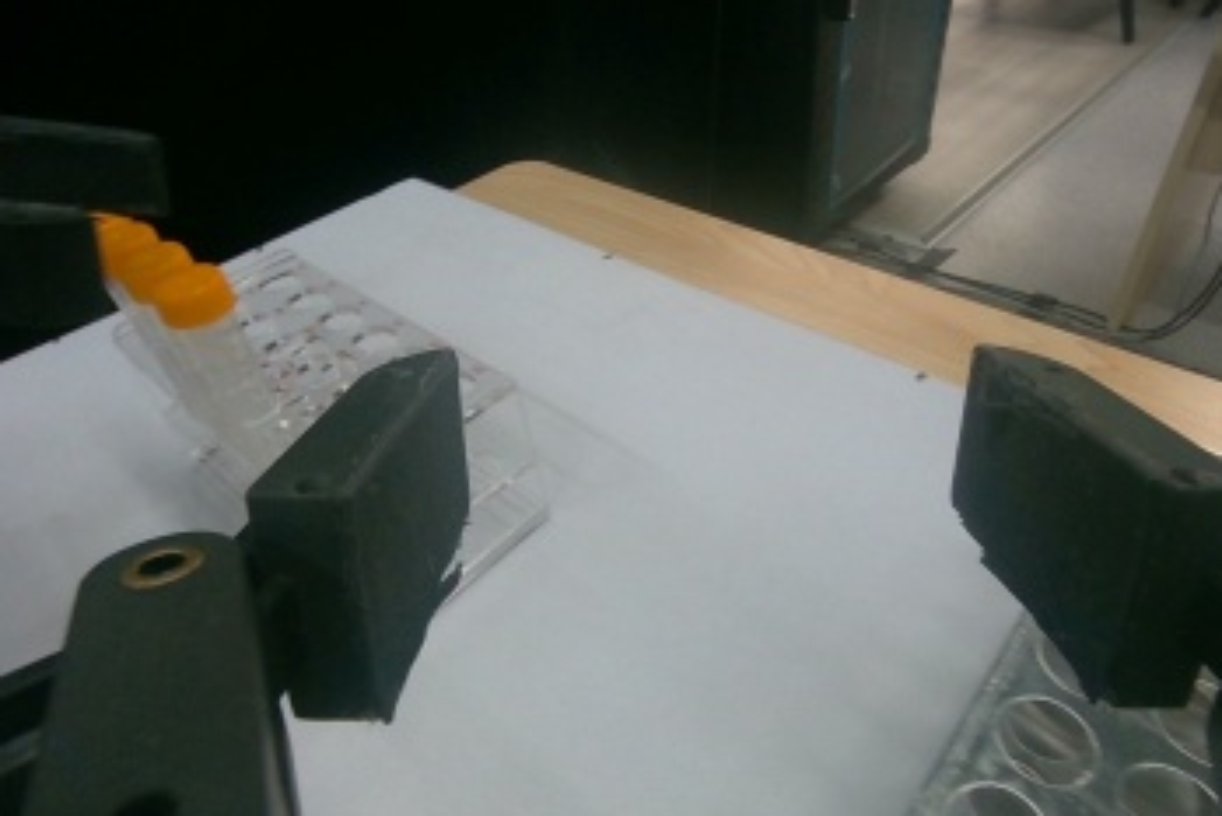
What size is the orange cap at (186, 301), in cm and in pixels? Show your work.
Physical size ≈ 2.0 cm
Endpoints: (163, 313), (226, 282)
Size in pixels = √((226 - 163)² + (313 - 282)²) = 70 px
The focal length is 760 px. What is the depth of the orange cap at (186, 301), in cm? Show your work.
Depth = focal length × physical size / size in pixels = 760 × 2.0 / 70 = 21.7 cm
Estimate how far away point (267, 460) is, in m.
0.243
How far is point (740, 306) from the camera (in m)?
0.410
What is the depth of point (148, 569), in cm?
6.4
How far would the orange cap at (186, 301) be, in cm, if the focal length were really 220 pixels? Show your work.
Depth = focal length × physical size / size in pixels = 220 × 2.0 / 70 = 6.3 cm
